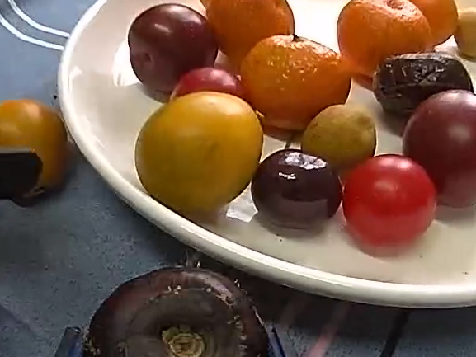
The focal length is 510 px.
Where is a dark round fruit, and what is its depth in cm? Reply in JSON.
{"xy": [176, 341], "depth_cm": 11.2}
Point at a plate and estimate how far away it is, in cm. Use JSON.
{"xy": [452, 267], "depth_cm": 14.9}
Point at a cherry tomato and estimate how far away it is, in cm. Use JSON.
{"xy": [388, 192], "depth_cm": 14.5}
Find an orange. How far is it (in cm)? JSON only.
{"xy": [291, 77], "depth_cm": 18.0}
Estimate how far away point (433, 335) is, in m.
0.145
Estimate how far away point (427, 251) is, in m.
0.157
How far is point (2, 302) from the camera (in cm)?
16.7
